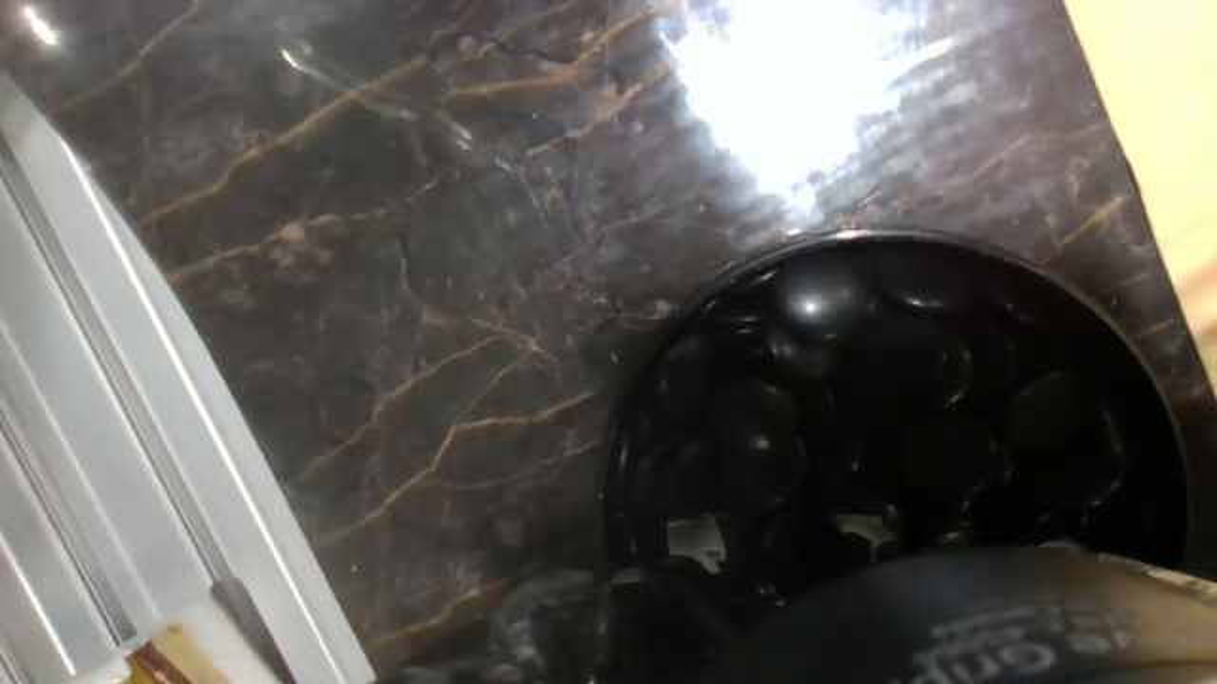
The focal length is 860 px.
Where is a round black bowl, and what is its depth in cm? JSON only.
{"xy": [894, 401], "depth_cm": 19.7}
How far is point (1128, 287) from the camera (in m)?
0.229
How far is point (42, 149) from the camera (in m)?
0.265
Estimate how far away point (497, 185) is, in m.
0.246
